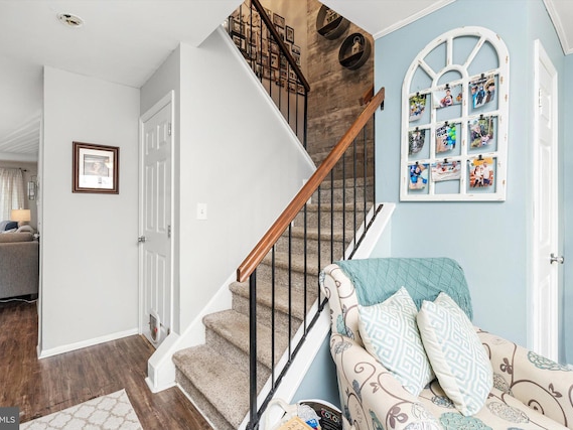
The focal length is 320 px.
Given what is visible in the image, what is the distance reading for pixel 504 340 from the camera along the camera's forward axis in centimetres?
147

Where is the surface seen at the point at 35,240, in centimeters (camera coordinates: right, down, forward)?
(-369, 37, 450)

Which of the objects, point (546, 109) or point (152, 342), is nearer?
point (546, 109)

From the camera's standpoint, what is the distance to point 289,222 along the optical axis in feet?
4.91

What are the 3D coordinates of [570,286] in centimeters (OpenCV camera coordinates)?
(202, 51, 237)

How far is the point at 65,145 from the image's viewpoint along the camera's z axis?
2617mm

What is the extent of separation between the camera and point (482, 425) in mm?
1165

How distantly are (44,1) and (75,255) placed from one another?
1865 mm

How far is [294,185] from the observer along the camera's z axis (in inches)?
121

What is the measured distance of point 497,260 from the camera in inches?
66.3

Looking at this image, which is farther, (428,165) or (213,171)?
(213,171)

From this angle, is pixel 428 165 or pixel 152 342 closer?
pixel 428 165

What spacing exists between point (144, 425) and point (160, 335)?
853mm

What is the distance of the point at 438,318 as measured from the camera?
4.40ft

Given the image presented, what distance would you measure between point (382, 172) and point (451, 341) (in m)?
1.14

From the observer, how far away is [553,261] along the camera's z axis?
209 cm

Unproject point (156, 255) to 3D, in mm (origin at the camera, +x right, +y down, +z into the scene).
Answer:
(-1103, 341, 2646)

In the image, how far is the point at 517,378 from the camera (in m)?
1.34

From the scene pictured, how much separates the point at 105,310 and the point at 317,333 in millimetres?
2179

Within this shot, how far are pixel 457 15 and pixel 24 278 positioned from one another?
5100mm

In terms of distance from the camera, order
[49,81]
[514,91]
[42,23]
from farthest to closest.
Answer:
[49,81]
[42,23]
[514,91]

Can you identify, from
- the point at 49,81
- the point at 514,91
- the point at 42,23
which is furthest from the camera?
the point at 49,81

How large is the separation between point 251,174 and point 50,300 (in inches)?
77.0
